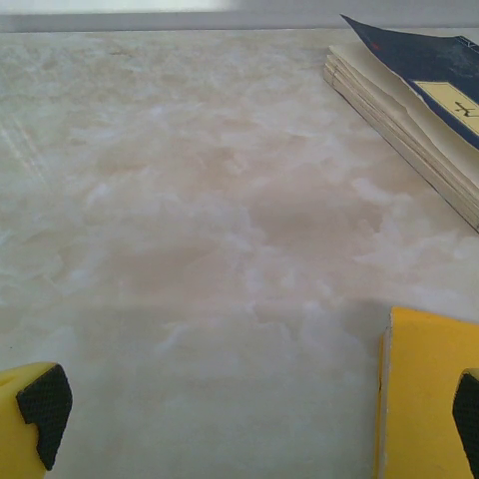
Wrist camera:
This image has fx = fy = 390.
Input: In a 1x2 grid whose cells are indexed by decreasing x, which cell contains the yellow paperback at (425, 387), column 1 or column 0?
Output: column 0
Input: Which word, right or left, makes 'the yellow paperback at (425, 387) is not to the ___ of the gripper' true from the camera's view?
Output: left
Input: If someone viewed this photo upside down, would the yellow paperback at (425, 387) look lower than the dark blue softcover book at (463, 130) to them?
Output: no
